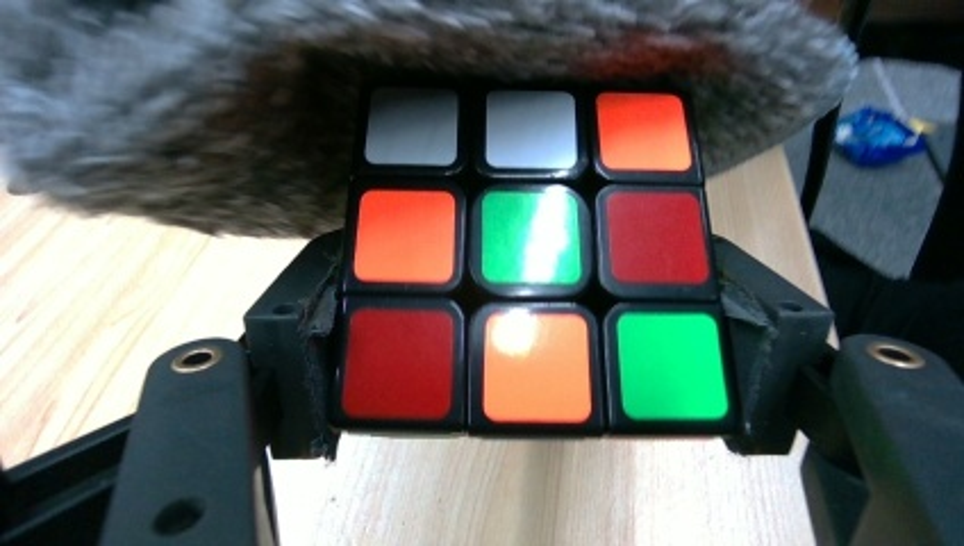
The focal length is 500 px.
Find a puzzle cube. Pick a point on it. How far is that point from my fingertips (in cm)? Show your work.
Where the fingertips would meet: at (526, 282), depth ≈ 11.2 cm
Puzzle cube: at (528, 258), depth ≈ 8.3 cm
Ahead = object depth - fingertip depth = 8.3 - 11.2 = -2.9 cm
Right of the fingertips ≈ -0.2 cm
Down from the fingertips ≈ -0.4 cm
Distance = √(ahead² + right² + down²) = √((-2.9)² + (-0.2)² + (-0.4)²) = 2.9 cm
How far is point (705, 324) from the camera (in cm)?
7.9
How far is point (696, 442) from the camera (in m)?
0.190
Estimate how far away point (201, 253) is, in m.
0.294
